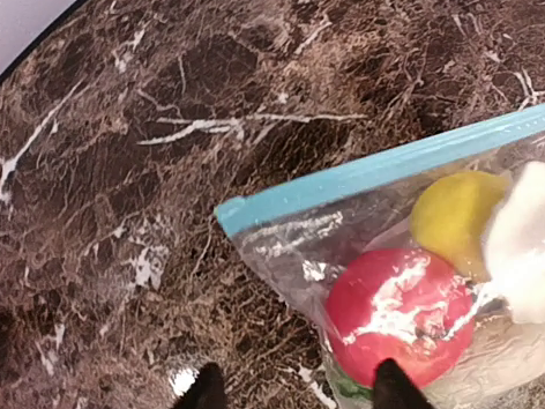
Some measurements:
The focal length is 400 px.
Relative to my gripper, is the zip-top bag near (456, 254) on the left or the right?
Confirmed: right.
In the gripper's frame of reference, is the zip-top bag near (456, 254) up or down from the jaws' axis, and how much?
It's 2.1 centimetres down in the gripper's frame.
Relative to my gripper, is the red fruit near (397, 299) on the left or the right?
Confirmed: right.
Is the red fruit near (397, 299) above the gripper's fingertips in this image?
Yes.
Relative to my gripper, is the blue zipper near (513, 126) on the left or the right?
Confirmed: right.
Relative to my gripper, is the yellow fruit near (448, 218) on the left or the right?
Confirmed: right.
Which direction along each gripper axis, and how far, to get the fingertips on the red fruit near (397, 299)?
It's 4.5 centimetres right, 3.5 centimetres down and 6.7 centimetres forward in the gripper's frame.
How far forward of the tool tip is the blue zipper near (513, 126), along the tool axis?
Around 10.8 centimetres to go.
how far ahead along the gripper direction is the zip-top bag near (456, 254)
Roughly 8.2 centimetres.
